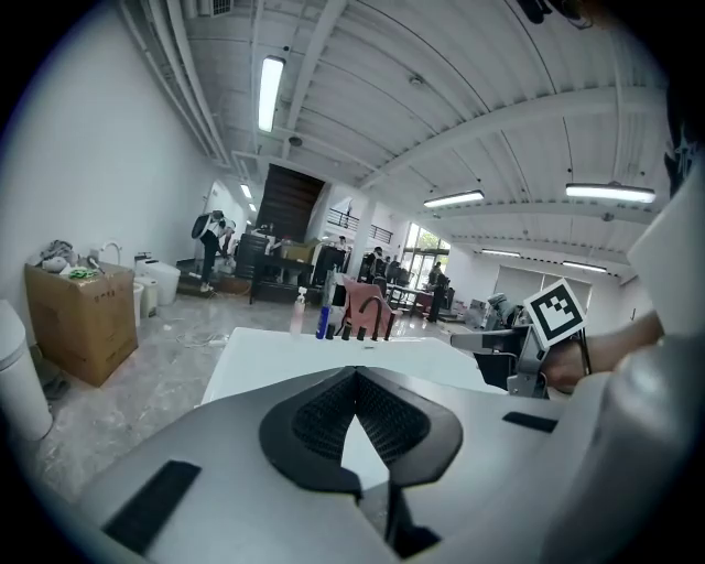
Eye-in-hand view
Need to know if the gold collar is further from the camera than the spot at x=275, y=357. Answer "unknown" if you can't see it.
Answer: unknown
